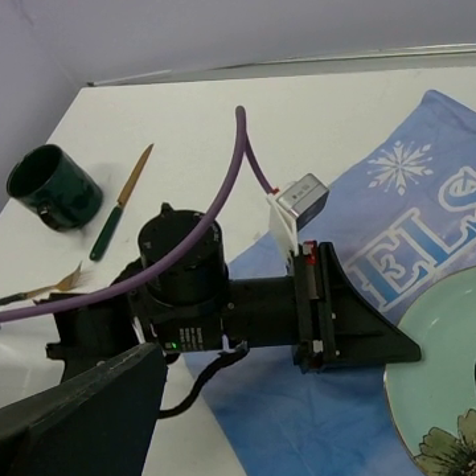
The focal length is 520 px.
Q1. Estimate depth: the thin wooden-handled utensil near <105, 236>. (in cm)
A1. 67.2

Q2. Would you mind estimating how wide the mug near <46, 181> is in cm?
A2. 7.9

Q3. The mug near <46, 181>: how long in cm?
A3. 11.6

